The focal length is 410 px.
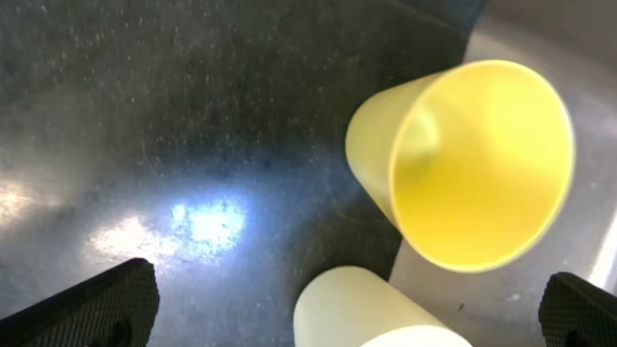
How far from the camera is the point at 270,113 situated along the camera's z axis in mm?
202

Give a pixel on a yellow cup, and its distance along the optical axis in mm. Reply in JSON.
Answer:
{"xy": [474, 160], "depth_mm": 187}

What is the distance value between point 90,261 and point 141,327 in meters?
0.108

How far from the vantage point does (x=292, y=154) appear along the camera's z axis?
0.683ft

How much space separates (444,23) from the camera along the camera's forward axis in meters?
0.218

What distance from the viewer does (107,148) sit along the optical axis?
7.27 inches

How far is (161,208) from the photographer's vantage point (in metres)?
0.195

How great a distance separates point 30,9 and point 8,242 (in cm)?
9.9

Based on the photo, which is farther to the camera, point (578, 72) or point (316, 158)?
point (578, 72)

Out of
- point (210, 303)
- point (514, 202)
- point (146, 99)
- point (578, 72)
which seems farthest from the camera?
point (578, 72)

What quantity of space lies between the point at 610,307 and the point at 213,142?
0.166 meters

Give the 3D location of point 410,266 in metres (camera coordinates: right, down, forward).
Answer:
(0.061, 0.055, 0.240)

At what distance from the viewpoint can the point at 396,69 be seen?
21.5 centimetres

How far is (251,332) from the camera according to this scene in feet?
0.716

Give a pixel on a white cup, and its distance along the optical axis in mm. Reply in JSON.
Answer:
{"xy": [374, 343], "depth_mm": 146}

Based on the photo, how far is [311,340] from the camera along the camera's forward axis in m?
0.176

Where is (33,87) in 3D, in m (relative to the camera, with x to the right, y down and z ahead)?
(-0.114, -0.036, 0.173)

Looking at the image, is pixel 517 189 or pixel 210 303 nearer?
pixel 517 189

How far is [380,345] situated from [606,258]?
9.35 inches
